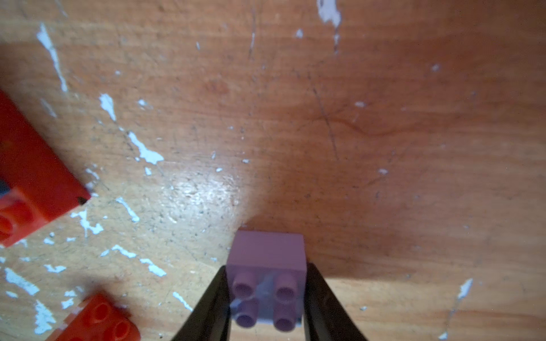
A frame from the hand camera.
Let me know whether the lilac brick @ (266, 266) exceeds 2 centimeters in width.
Yes.
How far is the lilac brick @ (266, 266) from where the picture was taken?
7.7 centimeters.
